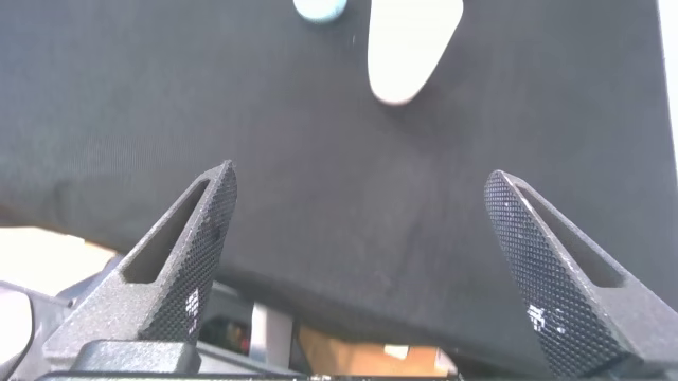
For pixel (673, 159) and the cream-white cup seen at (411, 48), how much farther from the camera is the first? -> Roughly 70 millimeters
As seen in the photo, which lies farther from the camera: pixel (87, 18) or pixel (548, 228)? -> Pixel (87, 18)
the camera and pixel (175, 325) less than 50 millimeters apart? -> No
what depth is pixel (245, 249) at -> Roughly 306 millimeters
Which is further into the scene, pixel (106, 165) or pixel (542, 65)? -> Pixel (542, 65)
